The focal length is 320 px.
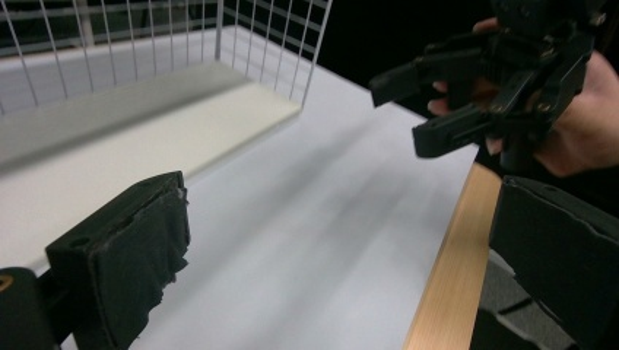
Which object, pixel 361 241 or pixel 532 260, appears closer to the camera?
pixel 532 260

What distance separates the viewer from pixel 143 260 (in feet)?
0.223

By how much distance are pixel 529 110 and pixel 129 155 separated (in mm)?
308

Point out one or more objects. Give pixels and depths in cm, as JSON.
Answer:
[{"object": "board", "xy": [146, 123], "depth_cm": 31.6}]

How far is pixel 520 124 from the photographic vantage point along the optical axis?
0.176m

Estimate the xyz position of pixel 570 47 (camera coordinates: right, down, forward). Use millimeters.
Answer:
(157, -78, 190)

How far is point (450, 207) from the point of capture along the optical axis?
36.4 centimetres

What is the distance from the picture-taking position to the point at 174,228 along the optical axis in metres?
0.080

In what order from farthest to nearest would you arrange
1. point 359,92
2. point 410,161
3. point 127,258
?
1. point 359,92
2. point 410,161
3. point 127,258

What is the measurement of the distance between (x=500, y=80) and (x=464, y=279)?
0.196 metres

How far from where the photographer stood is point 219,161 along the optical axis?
0.315m

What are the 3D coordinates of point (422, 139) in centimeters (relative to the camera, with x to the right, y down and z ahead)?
(6.5, -2.1, 18.2)

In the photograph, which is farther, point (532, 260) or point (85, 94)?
point (85, 94)

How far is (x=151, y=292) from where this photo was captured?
71mm

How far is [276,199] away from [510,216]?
238 mm

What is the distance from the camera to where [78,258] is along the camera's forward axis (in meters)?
0.054

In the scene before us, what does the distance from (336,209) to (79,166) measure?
22.5cm

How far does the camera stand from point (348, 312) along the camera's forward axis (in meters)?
0.237
